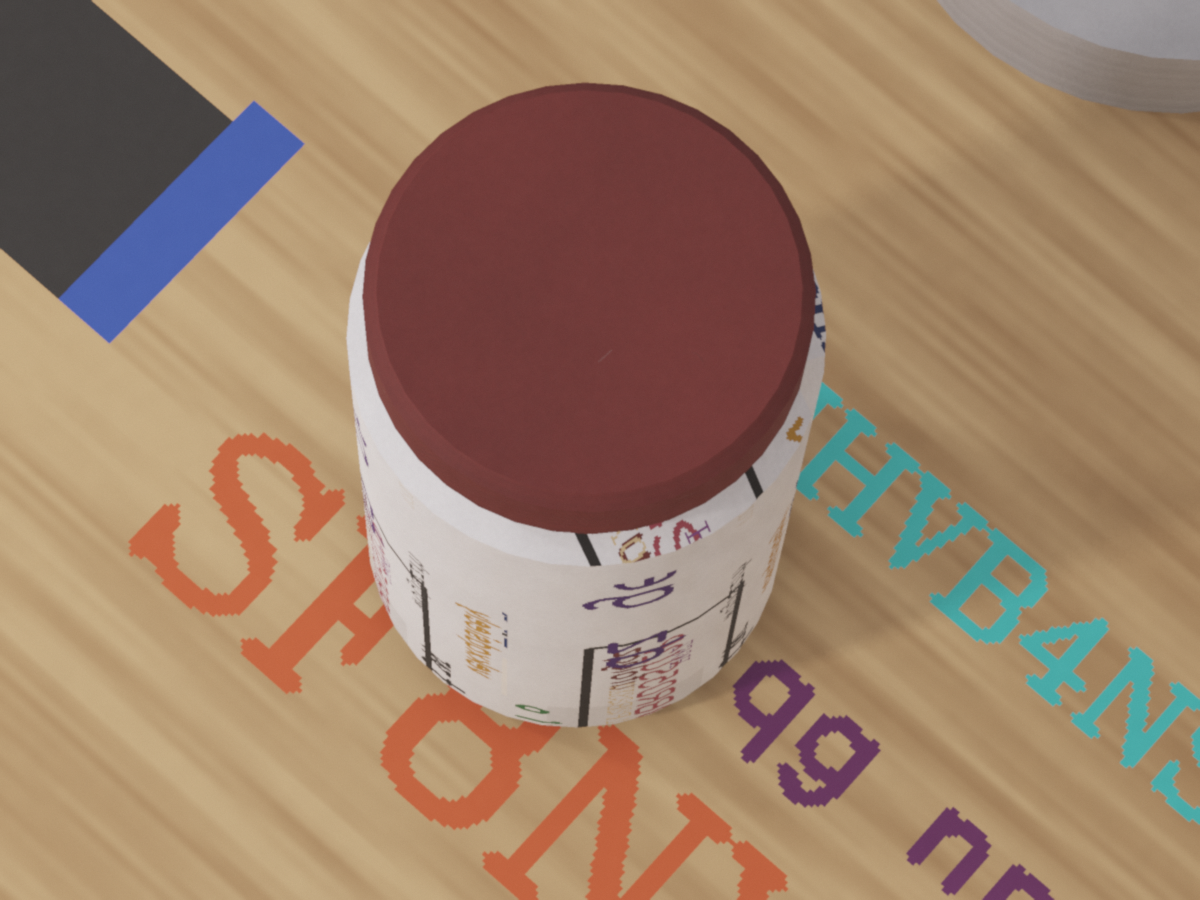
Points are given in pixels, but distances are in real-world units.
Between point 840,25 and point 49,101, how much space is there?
13.6cm

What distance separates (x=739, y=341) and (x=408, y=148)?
154mm

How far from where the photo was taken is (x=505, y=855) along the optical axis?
0.688m

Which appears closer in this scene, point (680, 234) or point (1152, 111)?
point (680, 234)

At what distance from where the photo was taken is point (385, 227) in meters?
0.587

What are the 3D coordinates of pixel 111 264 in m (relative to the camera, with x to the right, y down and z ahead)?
(-0.082, -0.031, 0.716)

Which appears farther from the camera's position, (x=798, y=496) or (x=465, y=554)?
(x=798, y=496)

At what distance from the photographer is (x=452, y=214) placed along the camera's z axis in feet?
1.929

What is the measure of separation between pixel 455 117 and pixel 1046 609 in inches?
5.15

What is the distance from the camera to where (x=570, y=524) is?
1.918 ft

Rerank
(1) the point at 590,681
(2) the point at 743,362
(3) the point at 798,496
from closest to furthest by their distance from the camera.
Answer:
(2) the point at 743,362, (1) the point at 590,681, (3) the point at 798,496

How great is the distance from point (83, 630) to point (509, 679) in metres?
0.078

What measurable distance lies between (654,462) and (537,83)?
164 millimetres

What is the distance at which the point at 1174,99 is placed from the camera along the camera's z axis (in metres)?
0.723

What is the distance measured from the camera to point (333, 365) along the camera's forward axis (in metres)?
0.712

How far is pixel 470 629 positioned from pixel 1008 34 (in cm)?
15.2

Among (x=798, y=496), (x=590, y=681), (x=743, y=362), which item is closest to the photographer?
(x=743, y=362)

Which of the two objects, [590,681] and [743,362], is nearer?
[743,362]

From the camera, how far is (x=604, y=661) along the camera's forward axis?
648 mm

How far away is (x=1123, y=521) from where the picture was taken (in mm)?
707

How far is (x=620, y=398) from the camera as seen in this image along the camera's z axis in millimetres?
581

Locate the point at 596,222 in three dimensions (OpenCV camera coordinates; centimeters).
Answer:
(0.0, -3.1, 58.8)

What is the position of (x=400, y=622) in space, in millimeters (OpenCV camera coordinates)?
(-32, 28, 684)
